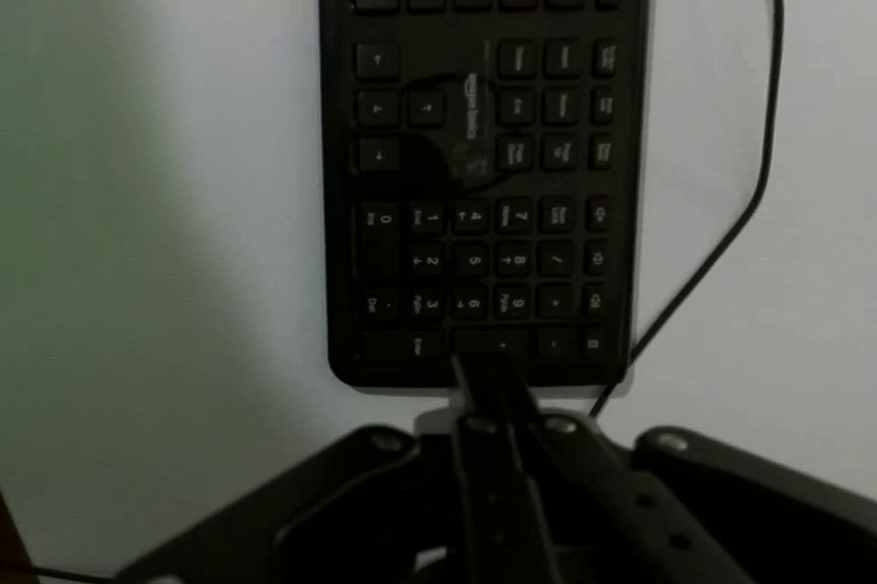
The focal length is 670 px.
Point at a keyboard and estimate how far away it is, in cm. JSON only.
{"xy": [483, 90], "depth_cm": 28.1}
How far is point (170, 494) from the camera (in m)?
0.323
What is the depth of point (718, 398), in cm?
33.6
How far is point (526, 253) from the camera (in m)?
0.292
